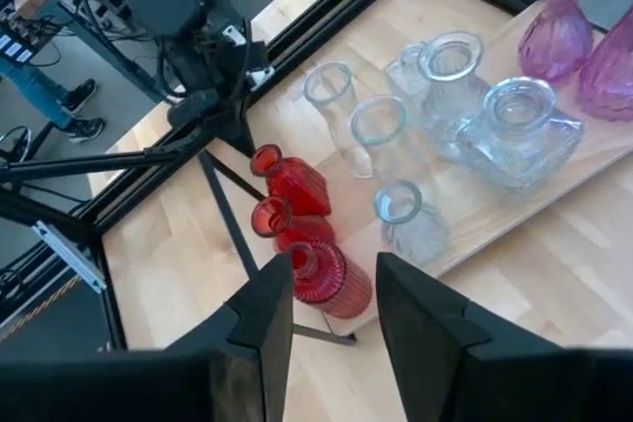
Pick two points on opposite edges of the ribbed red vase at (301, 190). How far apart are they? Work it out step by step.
Physical size ~ 10.9 cm
Edges: (256, 153), (329, 212)
Size in the image = sqrt((329 - 256)**2 + (212 - 153)**2) = 94 px
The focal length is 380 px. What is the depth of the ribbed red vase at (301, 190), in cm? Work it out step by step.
Depth = focal length * physical size / size in the image = 380 * 10.9 / 94 = 44.1 cm
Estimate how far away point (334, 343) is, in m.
0.436
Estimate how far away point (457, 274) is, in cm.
40.6
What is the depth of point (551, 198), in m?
0.365
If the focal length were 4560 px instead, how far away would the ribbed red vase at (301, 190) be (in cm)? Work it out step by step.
Depth = focal length * physical size / size in the image = 4560 * 10.9 / 94 = 528.8 cm
